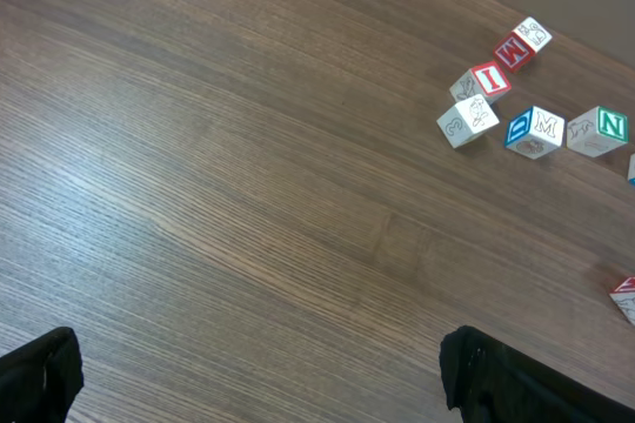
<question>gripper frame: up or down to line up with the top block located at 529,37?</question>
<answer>Up.</answer>
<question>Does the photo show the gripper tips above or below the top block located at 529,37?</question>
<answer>Below.</answer>
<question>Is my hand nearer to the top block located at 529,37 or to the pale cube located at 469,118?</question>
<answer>The pale cube.</answer>
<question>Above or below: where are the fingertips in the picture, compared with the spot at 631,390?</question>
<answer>Above.</answer>
